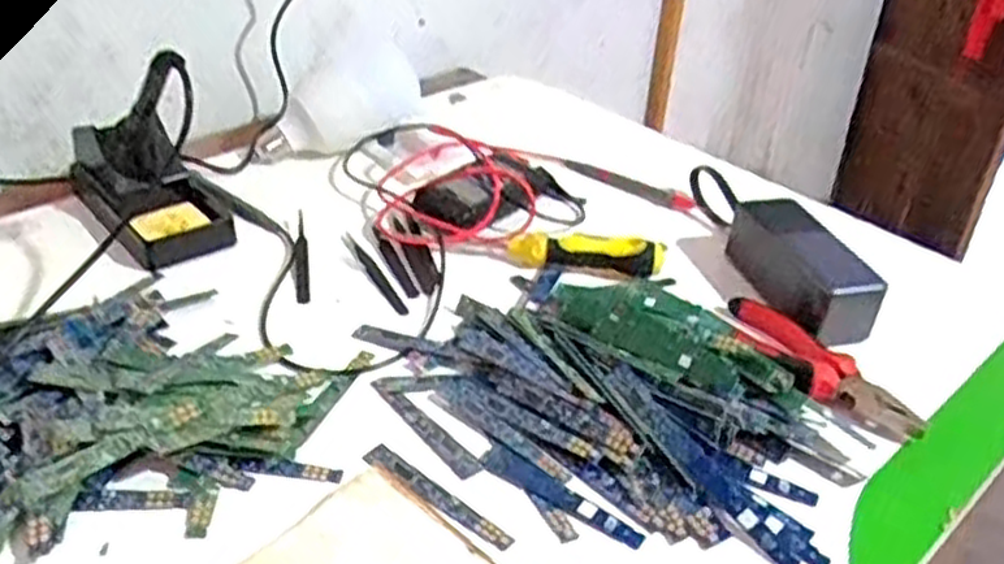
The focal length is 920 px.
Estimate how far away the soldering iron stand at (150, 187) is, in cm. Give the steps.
Edge pixels: (79, 126), (195, 258)
Actual size ≈ 13.4 cm
Size in pixels = √((195 − 79)² + (258 − 126)²) = 176 px
Depth = focal length × actual size / size in pixels = 920 × 13.4 / 176 = 70.0 cm
